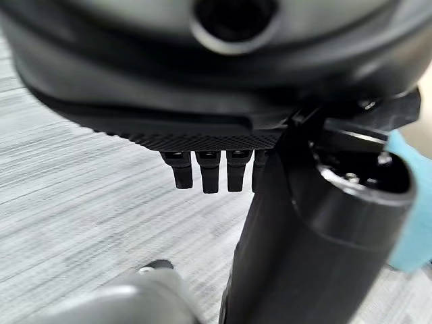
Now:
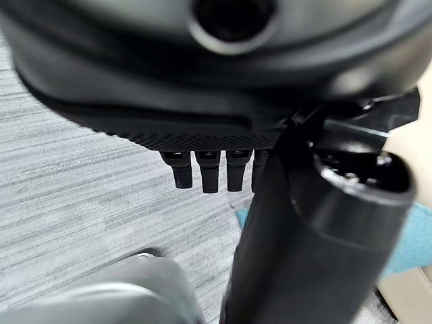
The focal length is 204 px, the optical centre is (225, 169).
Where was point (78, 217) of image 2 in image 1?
[193, 231]
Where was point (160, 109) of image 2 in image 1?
on the gripper
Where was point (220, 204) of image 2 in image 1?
hidden
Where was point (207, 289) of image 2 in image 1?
hidden
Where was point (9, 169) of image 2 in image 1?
[128, 194]
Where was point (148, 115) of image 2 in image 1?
on the gripper
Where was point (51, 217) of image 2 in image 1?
[171, 233]
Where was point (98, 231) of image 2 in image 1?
[211, 242]
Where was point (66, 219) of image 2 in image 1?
[183, 234]
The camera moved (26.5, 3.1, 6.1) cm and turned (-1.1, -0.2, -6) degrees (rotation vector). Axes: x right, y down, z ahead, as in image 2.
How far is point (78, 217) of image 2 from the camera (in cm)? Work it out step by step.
In image 1: (193, 231)
Lens distortion: small
Corrected for the turn = (193, 231) rotated by (1.1, 0.2, 6) degrees = (188, 223)
Disparity in x = 188 - 78 = 110 px
Pixels from centre = 188 - 225 = -37 px
Depth = (focal length × move right - pixels from centre × move ahead) / disparity = (204 × 26.5 - (-37) × 6.1) / 110 = (5406 - (-225.7)) / 110 = 5631.7 / 110 = 51.2 cm
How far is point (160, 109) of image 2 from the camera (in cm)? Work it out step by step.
In image 1: it moves with the camera, so can't triangulate
Depth ≈ 6.5 cm
